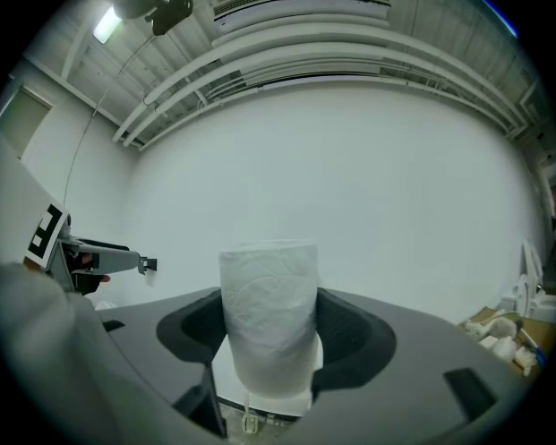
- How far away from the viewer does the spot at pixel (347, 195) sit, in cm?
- about 60.6 cm
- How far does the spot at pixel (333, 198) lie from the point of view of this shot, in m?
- about 0.619 m
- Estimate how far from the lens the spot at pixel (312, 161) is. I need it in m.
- about 0.685 m
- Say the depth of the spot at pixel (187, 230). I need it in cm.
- about 78.9 cm
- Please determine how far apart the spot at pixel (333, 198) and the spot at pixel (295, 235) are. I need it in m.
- about 0.257 m
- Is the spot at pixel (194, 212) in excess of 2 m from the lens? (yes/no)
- no
